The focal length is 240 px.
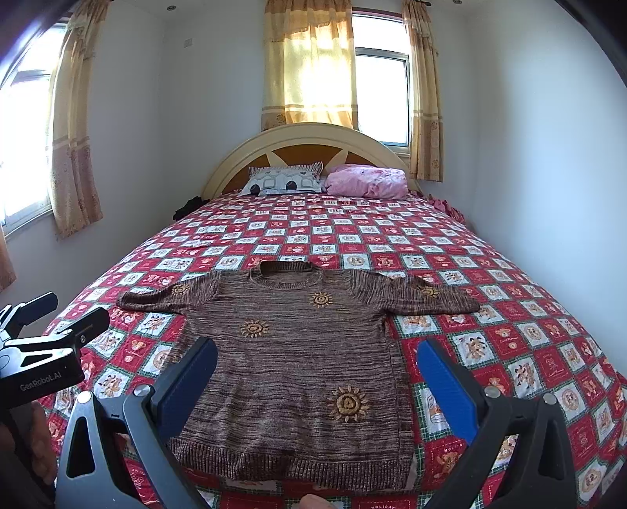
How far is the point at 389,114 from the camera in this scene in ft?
5.639

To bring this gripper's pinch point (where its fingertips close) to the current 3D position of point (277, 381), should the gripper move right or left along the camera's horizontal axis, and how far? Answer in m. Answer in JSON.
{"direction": "left", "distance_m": 0.060}

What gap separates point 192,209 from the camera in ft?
6.056

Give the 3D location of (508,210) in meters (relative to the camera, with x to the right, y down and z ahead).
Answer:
(1.251, -0.386, 1.164)

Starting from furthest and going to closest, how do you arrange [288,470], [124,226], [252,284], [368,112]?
[368,112]
[124,226]
[252,284]
[288,470]

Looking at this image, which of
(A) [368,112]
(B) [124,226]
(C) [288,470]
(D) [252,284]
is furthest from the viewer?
(A) [368,112]

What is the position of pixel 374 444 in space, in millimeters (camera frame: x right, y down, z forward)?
(75, 225, 245)

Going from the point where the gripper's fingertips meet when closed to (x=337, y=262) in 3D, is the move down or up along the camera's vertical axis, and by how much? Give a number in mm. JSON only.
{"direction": "up", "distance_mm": 58}

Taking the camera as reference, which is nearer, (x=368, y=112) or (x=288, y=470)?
(x=288, y=470)

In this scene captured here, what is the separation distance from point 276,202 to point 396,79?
158.0cm

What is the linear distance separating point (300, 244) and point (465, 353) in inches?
24.31

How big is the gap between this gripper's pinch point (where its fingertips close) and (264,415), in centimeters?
23.5

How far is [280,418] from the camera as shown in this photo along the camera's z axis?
0.277 m

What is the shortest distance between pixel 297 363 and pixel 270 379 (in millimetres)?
52

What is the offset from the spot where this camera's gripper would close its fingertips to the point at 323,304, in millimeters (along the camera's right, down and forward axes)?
(14, 37, 382)

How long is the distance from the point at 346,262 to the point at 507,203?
1.314 meters

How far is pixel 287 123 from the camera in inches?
67.18

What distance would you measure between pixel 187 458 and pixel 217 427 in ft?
0.216

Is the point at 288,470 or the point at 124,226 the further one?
the point at 124,226

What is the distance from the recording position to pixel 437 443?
9.05 inches

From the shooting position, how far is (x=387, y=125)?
177.6 centimetres

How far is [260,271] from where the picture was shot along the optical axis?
2.061ft

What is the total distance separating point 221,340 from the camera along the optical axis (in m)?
0.416

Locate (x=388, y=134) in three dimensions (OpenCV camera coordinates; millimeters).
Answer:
(634, -1191, 1818)

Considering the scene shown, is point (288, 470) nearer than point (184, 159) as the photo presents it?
Yes

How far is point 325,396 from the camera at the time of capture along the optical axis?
312 millimetres

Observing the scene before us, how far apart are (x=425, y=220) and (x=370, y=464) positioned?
3.715ft
